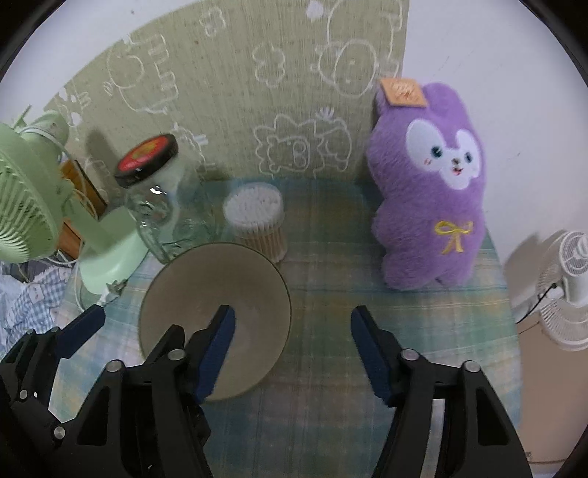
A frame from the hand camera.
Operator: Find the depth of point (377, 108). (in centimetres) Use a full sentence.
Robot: The camera's distance to point (377, 108) comes out to 18.5 centimeters.
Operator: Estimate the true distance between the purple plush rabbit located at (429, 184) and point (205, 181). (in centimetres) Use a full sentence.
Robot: The Euclidean distance from the purple plush rabbit located at (429, 184) to point (205, 181) measures 30.7 centimeters.
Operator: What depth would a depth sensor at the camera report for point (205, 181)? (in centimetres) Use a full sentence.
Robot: Point (205, 181) is at a depth of 32.7 centimeters.
